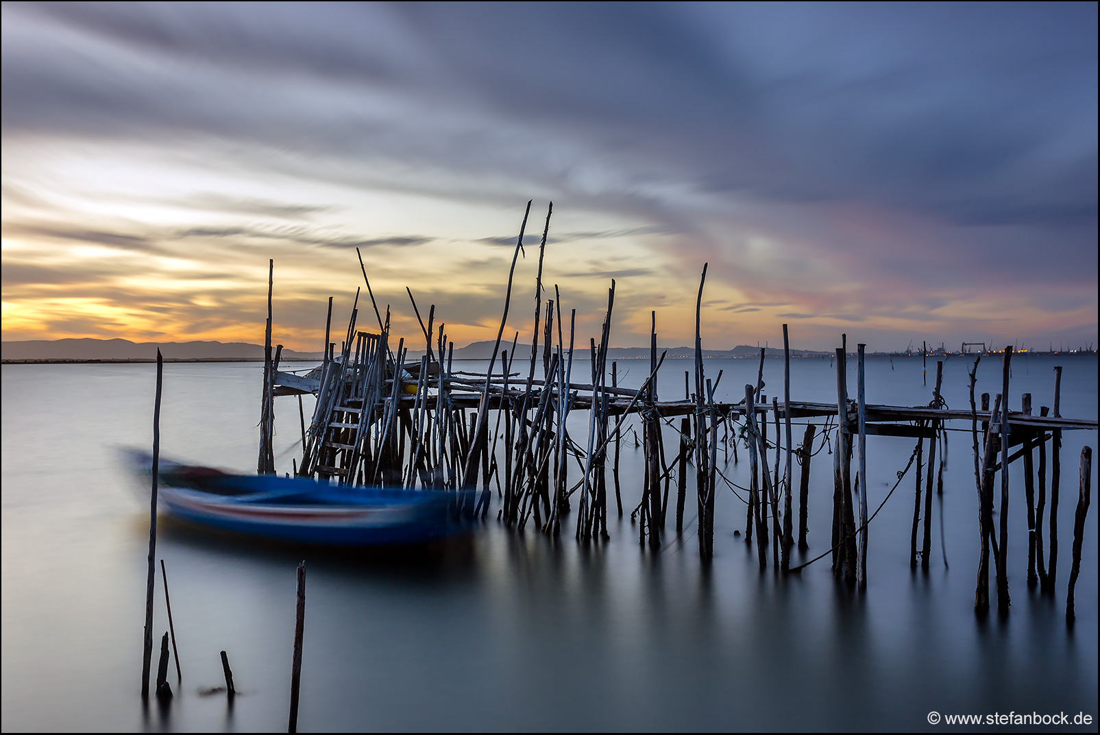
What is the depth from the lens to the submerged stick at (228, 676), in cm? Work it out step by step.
Edges: (223, 650), (232, 696)
Actual size across the view ≈ 40.6 cm
Apparent size = √((232 − 223)² + (696 − 650)²) = 47 px
Focal length ≈ 650 px
Distance = focal length × actual size / apparent size = 650 × 40.6 / 47 = 561.5 cm
